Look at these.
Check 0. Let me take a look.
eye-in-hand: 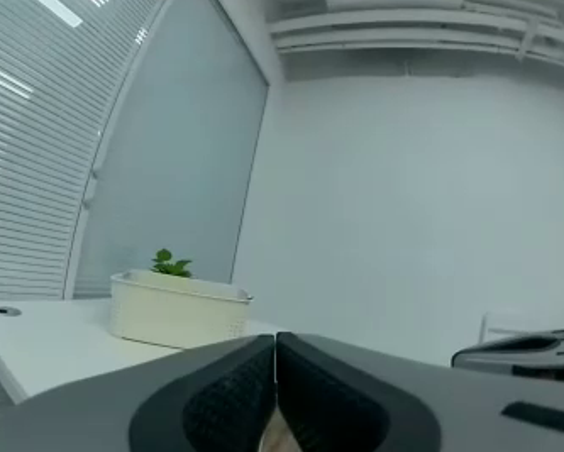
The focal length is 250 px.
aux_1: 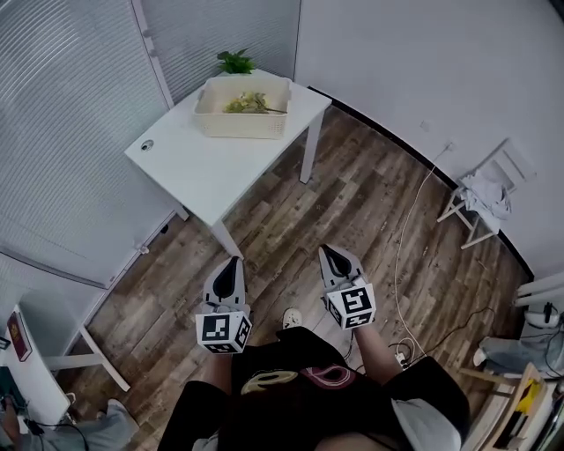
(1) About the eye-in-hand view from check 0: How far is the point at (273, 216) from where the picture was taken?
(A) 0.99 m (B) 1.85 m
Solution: (B) 1.85 m
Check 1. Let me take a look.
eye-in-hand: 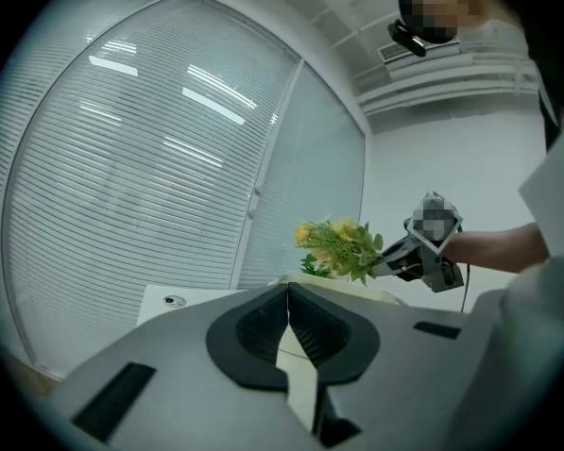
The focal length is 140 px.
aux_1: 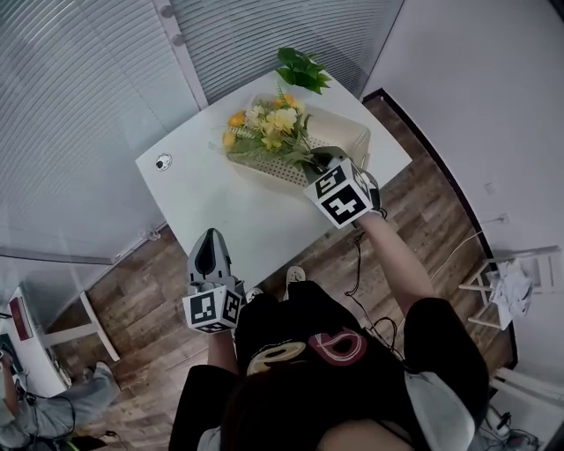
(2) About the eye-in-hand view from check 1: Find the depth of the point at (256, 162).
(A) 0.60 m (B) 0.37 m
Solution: (A) 0.60 m
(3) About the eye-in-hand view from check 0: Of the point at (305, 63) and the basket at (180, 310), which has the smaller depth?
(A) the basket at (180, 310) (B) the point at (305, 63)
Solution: (A) the basket at (180, 310)
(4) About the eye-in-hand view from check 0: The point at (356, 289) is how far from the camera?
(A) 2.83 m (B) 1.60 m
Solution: (B) 1.60 m
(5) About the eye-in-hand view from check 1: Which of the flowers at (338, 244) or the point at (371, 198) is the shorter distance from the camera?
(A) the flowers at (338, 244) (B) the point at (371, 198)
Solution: (A) the flowers at (338, 244)
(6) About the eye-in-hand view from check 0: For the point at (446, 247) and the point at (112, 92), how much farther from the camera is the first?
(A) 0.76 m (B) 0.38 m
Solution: (A) 0.76 m
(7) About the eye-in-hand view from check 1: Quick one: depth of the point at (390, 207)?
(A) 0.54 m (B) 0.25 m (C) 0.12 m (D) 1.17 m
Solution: (D) 1.17 m
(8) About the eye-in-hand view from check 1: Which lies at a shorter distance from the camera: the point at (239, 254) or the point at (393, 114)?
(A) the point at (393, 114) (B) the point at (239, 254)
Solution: (B) the point at (239, 254)
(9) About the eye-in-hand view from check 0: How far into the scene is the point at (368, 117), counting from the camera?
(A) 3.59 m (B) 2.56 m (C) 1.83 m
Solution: (C) 1.83 m
